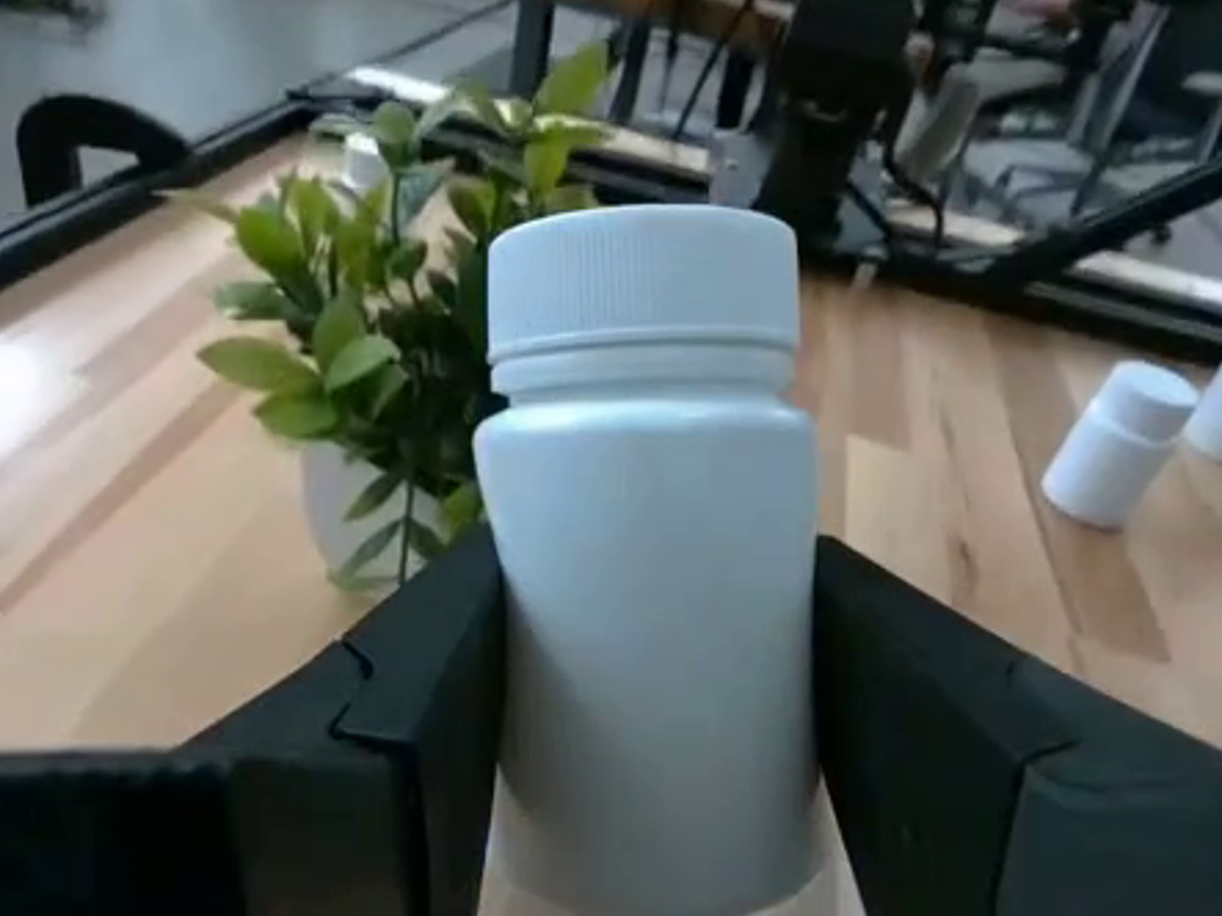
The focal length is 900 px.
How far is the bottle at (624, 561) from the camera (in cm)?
9.3
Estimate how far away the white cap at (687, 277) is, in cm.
9.7
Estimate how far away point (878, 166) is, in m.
0.631
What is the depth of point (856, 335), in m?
0.532
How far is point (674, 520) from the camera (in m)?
0.088
